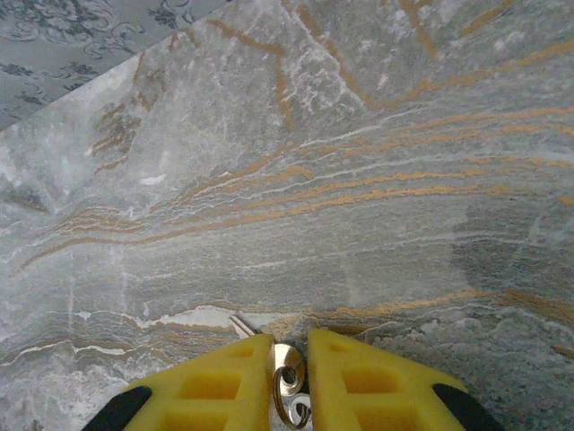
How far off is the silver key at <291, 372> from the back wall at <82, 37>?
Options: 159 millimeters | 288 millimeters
159 millimeters
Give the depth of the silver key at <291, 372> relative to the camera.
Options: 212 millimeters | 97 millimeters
97 millimeters
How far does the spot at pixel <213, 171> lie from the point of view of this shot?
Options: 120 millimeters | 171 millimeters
120 millimeters
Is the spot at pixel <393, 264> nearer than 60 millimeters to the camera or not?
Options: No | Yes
No
